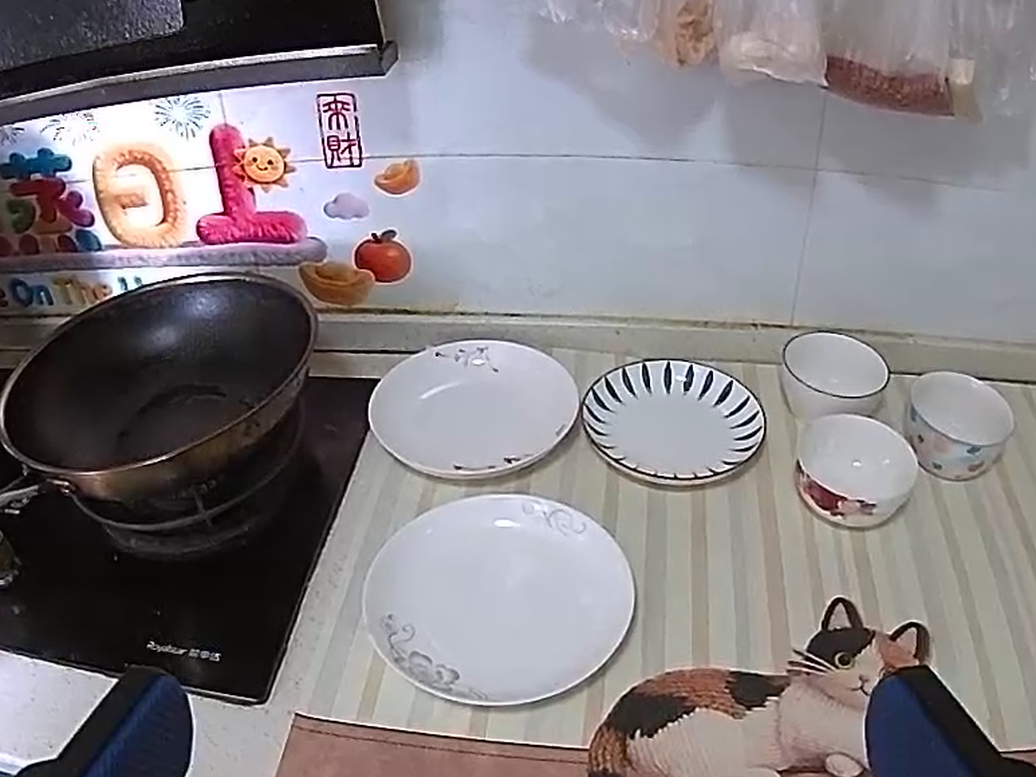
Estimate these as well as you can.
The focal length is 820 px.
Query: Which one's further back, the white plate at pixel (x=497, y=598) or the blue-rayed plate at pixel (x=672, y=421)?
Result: blue-rayed plate
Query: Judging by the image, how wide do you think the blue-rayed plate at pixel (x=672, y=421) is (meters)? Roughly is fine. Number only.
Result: 0.18
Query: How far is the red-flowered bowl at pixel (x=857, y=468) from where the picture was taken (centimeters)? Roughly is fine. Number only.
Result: 72
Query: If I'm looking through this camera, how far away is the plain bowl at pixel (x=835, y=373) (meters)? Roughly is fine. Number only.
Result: 0.82
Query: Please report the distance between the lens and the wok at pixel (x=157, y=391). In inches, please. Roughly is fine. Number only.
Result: 30
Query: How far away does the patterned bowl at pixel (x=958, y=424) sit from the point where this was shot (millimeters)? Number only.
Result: 761
